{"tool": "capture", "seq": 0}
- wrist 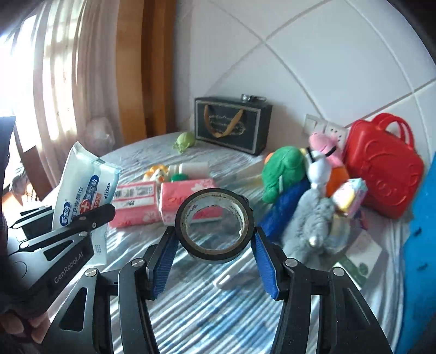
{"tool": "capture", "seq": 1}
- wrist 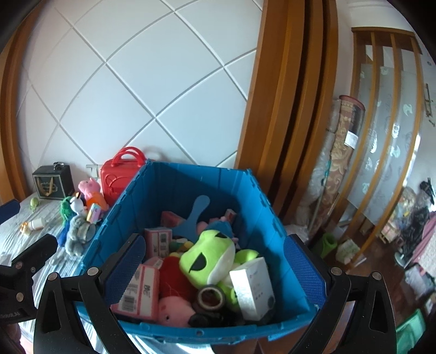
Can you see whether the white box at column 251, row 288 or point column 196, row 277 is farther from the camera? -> point column 196, row 277
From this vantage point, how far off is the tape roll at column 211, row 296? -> 26.8 cm
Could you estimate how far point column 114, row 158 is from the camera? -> 65.8 cm
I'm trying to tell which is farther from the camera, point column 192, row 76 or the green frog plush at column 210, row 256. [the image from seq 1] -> point column 192, row 76
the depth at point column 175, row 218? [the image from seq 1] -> 62.8 cm
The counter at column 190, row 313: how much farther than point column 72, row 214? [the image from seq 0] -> 7.5 cm
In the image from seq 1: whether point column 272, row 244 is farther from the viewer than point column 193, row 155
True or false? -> false
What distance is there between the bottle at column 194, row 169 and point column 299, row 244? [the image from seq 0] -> 28.6 cm
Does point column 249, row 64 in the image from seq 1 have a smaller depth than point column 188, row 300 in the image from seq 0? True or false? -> false
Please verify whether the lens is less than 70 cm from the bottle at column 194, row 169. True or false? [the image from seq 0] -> true
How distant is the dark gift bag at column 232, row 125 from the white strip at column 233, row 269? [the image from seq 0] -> 45.8 cm
